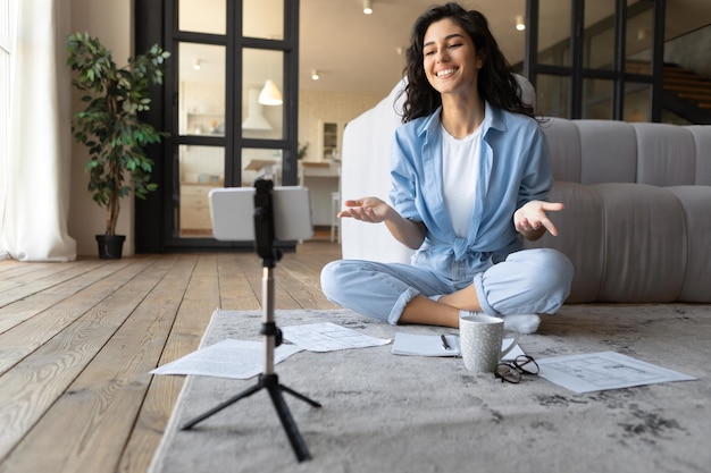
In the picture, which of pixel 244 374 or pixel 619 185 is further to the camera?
pixel 619 185

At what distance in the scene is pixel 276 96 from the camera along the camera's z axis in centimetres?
450

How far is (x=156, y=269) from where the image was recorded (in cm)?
311

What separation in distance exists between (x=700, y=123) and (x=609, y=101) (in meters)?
2.02

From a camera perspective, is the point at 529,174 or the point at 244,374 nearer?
the point at 244,374

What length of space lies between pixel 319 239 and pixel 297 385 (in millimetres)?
5940

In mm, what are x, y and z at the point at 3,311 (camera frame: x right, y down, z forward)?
(-1099, 234, 1748)

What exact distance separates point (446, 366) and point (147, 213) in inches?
140

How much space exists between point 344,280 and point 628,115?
14.0 ft

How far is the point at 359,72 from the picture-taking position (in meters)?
8.49

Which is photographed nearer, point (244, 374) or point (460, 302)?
point (244, 374)

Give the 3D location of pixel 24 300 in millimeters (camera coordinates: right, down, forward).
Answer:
(-1172, 225, 1979)

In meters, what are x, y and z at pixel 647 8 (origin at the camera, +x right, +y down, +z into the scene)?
(2.59, -2.02, 4.95)

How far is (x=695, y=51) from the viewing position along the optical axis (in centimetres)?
676

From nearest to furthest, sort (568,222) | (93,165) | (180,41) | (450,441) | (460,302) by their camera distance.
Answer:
(450,441), (460,302), (568,222), (93,165), (180,41)

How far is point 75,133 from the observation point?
12.1ft

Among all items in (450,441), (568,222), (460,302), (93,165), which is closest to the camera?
(450,441)

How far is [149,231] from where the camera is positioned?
4230 mm

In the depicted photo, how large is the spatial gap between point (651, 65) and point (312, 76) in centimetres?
515

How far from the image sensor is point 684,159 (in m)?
2.39

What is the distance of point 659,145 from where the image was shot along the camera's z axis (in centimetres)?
236

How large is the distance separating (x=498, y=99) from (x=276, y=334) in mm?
1169

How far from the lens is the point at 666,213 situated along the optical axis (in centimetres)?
214
